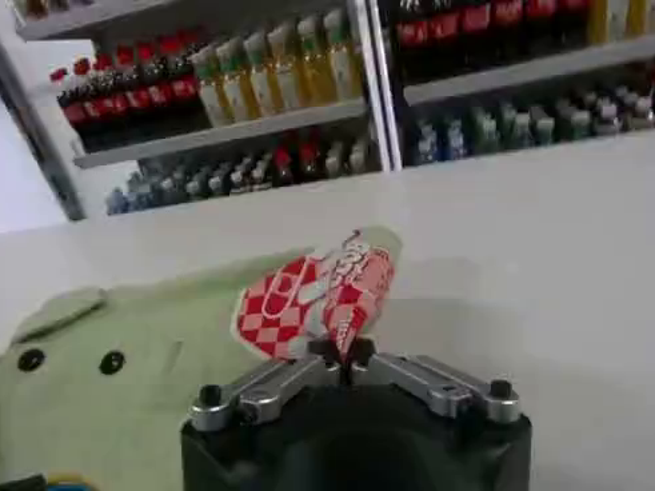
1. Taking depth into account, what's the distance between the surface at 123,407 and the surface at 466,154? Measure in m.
About 1.057 m.
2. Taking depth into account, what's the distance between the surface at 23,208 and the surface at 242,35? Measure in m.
About 1.687 m.
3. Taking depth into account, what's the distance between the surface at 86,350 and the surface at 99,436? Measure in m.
About 0.092 m.
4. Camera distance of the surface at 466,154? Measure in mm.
It's about 1140 mm away.
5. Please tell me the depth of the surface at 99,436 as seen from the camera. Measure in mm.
That's 241 mm.
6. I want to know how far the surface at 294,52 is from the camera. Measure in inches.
Maybe 44.7 in.
